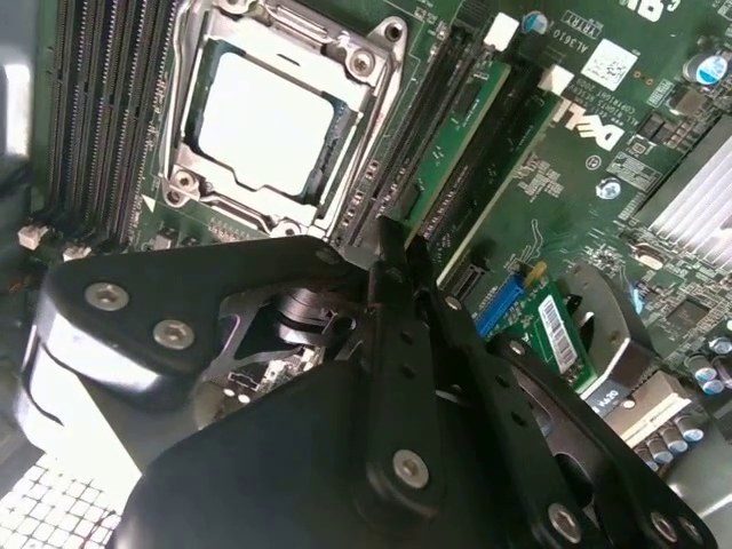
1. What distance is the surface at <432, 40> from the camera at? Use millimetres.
~148 millimetres
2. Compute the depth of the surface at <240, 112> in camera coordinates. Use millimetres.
~162 millimetres
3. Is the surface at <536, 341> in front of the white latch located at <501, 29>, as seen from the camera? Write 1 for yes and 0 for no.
0
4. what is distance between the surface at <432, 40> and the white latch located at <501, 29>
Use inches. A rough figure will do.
~1 inch
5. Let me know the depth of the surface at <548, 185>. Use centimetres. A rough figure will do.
~17 centimetres
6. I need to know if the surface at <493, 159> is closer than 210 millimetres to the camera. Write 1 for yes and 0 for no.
1
